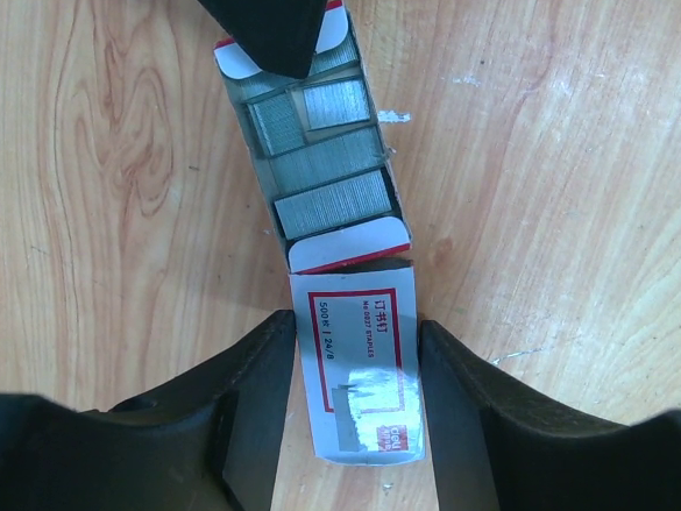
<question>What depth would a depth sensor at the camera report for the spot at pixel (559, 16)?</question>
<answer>The spot at pixel (559, 16) sits about 12.3 cm away.</answer>
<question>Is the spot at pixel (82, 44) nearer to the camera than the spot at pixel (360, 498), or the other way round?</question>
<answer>The spot at pixel (82, 44) is the nearer one.</answer>
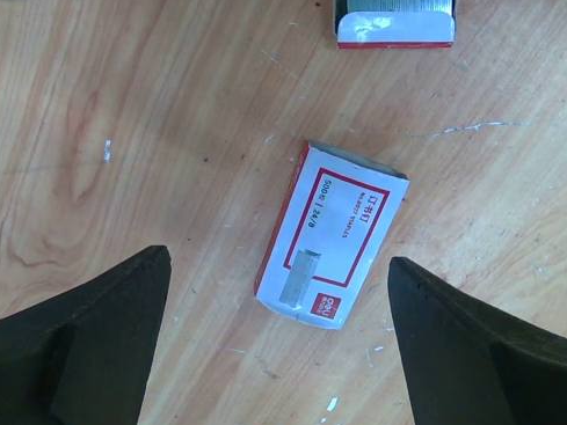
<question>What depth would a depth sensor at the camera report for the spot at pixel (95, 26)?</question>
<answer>The spot at pixel (95, 26) sits about 16.6 cm away.</answer>
